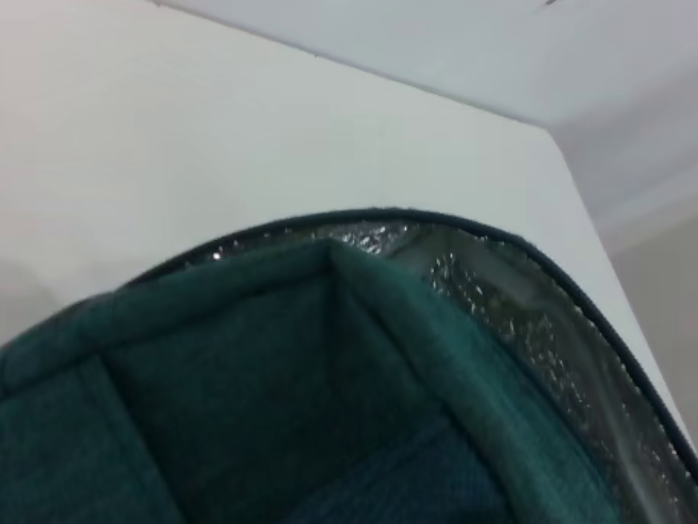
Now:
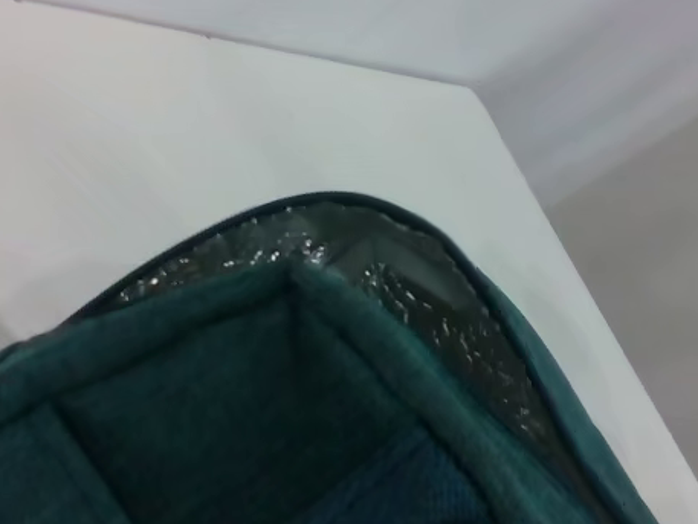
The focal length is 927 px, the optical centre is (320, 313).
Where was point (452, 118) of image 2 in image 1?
[529, 157]
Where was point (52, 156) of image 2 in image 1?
[176, 147]
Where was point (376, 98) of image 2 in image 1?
[460, 130]
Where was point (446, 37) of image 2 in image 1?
[533, 79]
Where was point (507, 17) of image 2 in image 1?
[593, 66]
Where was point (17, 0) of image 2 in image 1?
[157, 5]
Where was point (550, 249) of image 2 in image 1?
[611, 293]
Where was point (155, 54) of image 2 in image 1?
[269, 66]
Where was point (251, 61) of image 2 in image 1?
[351, 83]
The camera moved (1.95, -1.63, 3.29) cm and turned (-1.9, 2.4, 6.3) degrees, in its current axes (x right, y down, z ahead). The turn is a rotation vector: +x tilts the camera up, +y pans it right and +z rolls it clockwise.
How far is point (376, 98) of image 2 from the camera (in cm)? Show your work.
Same point in image 1: (460, 130)
Lens distortion: small
With the camera's turn undone = (460, 130) rotated by (1.9, -2.4, -6.3) degrees = (399, 87)
Disparity in x = 399 - 376 = 23 px
Pixels from centre = 399 - 320 = 79 px
Depth = (focal length · move right - pixels from centre · move ahead) / disparity = (927 · 1.95 - 79 · 3.29) / 23 = (1807.65 - 259.91) / 23 = 1547.74 / 23 = 67.3 cm
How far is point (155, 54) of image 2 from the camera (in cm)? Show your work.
Same point in image 1: (269, 66)
Lens distortion: small
With the camera's turn undone = (269, 66) rotated by (1.9, -2.4, -6.3) degrees = (200, 41)
Disparity in x = 200 - 155 = 45 px
Pixels from centre = 200 - 320 = -120 px
Depth = (focal length · move right - pixels from centre · move ahead) / disparity = (927 · 1.95 - (-120) · 3.29) / 45 = (1807.65 - (-394.8)) / 45 = 2202.45 / 45 = 48.9 cm
